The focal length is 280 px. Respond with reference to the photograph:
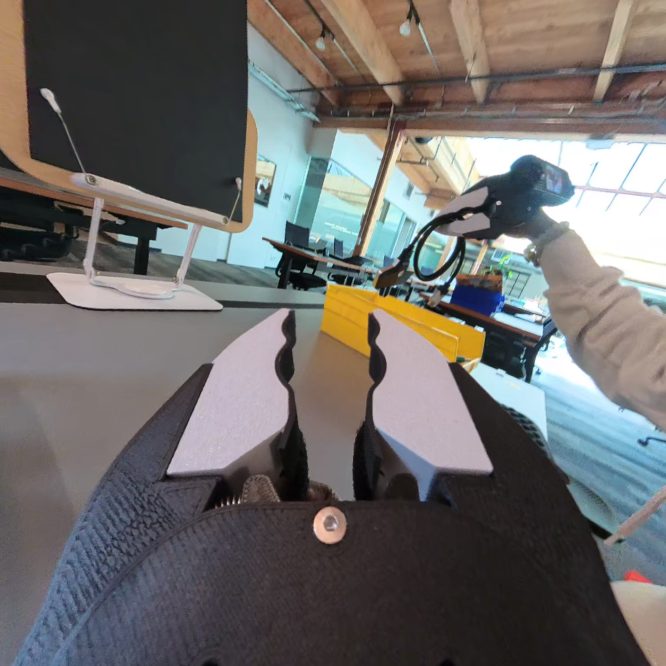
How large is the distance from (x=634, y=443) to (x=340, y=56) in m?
5.908

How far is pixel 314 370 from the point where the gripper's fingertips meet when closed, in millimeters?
274

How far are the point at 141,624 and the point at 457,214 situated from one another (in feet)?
1.771

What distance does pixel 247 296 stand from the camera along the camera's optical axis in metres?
0.707

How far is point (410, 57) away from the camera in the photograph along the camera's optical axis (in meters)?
3.655

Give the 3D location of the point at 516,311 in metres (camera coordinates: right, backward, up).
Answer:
(1.621, -2.470, 0.192)

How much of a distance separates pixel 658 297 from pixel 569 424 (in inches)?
148.32

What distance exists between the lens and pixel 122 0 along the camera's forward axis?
360 millimetres

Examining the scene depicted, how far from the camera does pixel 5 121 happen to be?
300 millimetres

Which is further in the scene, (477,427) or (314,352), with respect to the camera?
(314,352)

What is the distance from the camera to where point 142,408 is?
0.237m

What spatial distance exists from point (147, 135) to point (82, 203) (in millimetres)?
1236

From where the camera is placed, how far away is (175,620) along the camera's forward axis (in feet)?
0.130

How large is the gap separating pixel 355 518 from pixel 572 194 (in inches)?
20.02

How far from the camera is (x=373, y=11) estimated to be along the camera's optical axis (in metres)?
3.191

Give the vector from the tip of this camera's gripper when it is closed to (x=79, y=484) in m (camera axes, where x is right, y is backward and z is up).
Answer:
(-0.149, -0.022, -0.099)

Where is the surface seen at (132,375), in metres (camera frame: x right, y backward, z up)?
(-0.197, -0.274, -0.041)

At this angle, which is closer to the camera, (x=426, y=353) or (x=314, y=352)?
(x=426, y=353)

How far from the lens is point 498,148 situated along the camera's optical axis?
184.04 inches

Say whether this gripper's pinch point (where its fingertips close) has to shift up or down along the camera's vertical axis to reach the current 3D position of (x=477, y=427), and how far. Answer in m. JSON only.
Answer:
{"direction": "down", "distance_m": 0.034}

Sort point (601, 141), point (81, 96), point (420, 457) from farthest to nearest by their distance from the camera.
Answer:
point (601, 141)
point (81, 96)
point (420, 457)

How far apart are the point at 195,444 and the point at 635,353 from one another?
1.690 ft

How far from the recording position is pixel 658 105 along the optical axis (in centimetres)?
284.2

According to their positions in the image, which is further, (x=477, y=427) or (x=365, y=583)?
(x=477, y=427)

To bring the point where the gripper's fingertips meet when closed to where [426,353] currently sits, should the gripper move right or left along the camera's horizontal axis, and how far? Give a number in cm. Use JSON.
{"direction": "right", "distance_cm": 3.3}

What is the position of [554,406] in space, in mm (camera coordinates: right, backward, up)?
(2300, -2907, -763)

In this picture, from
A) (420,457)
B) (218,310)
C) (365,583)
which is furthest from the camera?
(218,310)
